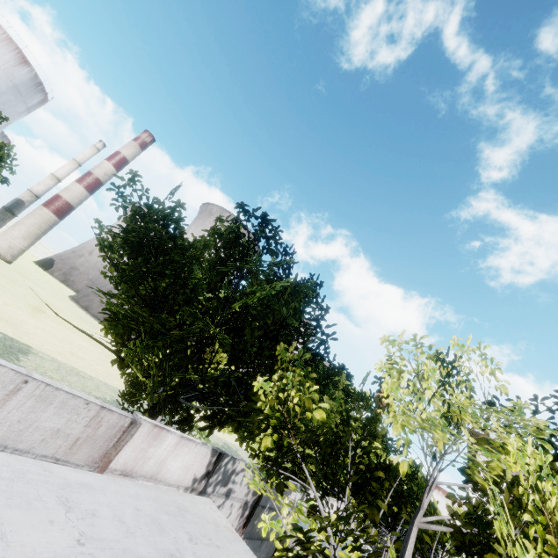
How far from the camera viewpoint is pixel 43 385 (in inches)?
158

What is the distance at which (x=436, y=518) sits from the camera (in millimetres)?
5035

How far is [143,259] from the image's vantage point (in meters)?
7.52

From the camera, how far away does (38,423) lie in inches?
160

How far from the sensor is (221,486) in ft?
24.1

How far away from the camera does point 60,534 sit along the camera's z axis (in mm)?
2250

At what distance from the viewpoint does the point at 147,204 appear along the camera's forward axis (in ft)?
24.5

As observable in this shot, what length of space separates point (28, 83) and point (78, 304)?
167ft

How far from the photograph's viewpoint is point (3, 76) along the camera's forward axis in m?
59.2

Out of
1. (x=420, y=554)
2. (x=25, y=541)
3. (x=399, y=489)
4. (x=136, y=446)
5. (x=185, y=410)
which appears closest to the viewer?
(x=25, y=541)

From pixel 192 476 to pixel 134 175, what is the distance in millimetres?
7670

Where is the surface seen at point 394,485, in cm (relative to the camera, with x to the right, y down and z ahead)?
(245, 437, 597)

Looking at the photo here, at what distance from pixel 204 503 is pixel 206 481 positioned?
281 cm

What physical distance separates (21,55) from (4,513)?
3645 inches

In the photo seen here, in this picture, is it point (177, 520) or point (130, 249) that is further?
point (130, 249)

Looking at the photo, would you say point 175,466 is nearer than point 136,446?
No

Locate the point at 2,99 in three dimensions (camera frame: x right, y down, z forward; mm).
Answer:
(-60227, -39006, 61077)

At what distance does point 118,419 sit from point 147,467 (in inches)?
61.5

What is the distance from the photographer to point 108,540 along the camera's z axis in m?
2.52

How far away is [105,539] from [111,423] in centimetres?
265

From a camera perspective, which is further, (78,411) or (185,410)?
(185,410)

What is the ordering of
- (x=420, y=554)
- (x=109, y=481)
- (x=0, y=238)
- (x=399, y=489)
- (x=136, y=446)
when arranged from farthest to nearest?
1. (x=0, y=238)
2. (x=399, y=489)
3. (x=420, y=554)
4. (x=136, y=446)
5. (x=109, y=481)

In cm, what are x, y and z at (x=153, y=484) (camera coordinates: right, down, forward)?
(-260, 425, 583)
